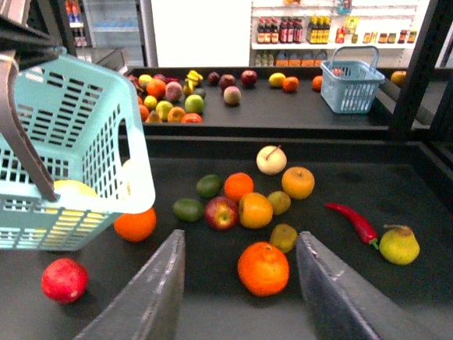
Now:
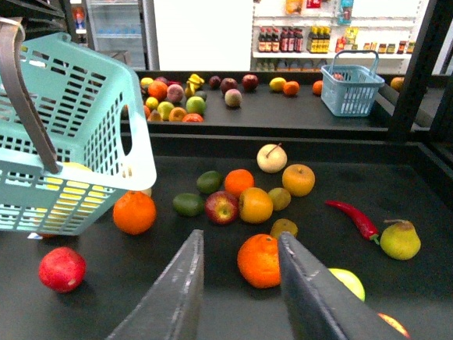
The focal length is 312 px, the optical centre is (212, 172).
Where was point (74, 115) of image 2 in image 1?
[71, 127]
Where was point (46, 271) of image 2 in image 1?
[48, 284]
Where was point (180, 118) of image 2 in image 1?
[179, 118]
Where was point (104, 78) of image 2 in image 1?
[102, 89]
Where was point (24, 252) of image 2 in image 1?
[26, 261]
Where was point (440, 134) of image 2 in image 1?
[441, 134]
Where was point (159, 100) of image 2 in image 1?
[157, 99]
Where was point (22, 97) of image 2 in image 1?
[17, 135]
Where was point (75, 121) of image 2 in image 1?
[72, 132]
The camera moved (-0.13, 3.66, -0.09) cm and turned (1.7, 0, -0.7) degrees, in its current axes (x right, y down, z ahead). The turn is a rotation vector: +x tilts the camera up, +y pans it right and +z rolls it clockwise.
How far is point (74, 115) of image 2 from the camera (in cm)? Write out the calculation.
Same point in image 1: (71, 127)
Lens distortion: small
With the camera's turn undone = (71, 127) rotated by (-1.7, 0, 0.7) degrees = (72, 135)
Parallax in y = 135 - 115 = 20 px
Pixels from centre = 135 - 172 = -37 px
Depth = (focal length * move down - pixels from centre * move ahead) / parallax = (312 * 3.66 - (-37) * (-0.09)) / 20 = (1141.92 - 3.33) / 20 = 1138.59 / 20 = 56.9 cm
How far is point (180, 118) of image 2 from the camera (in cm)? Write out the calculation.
Same point in image 1: (179, 118)
Lens distortion: small
With the camera's turn undone = (179, 118) rotated by (-1.7, 0, 0.7) degrees = (180, 127)
Parallax in y = 127 - 118 = 9 px, too small to triangulate
Estimated depth: about 126.8 cm
